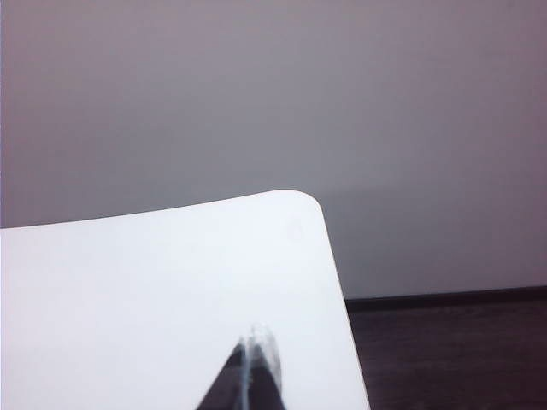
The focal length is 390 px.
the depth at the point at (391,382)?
1000 millimetres

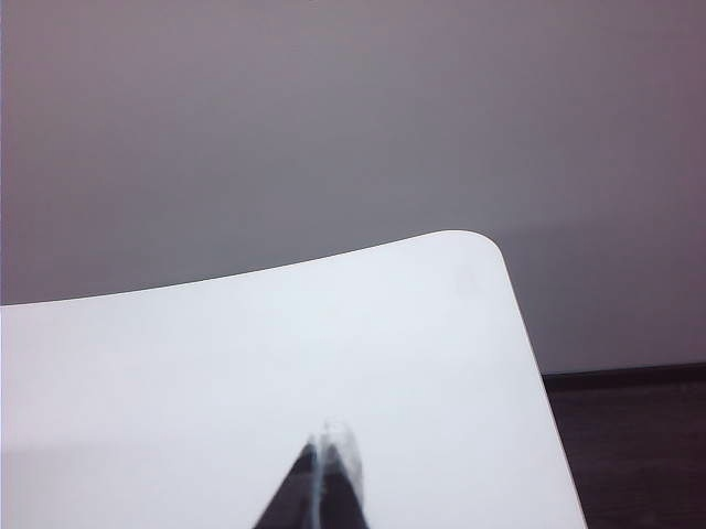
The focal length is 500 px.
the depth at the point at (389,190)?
818 millimetres

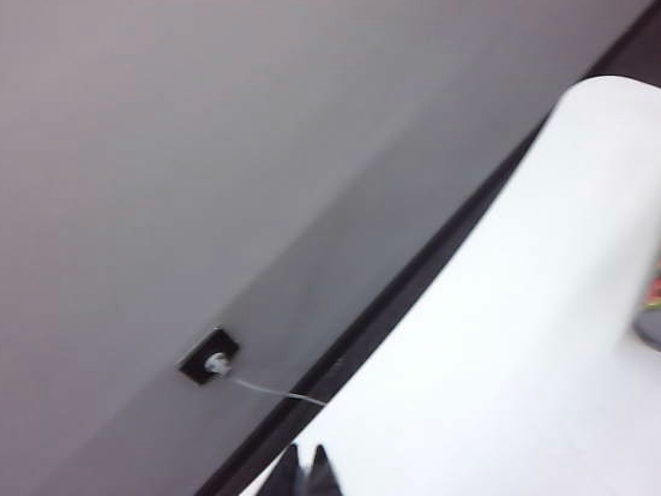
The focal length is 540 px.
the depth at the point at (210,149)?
702 millimetres

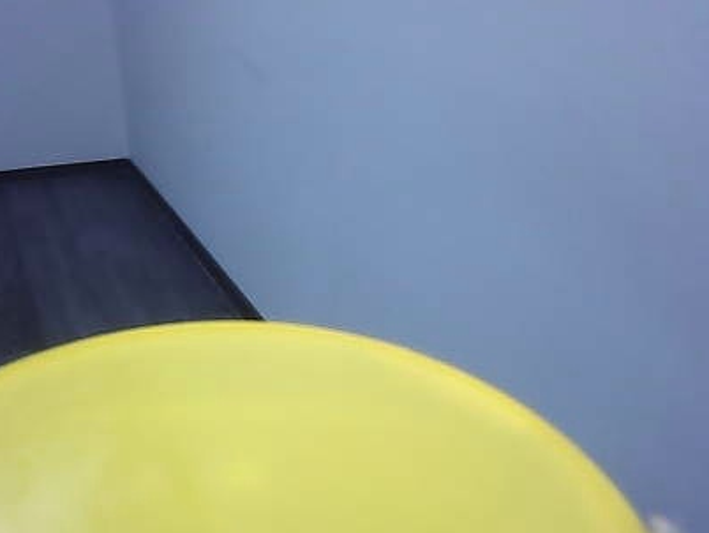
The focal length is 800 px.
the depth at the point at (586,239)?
832 millimetres

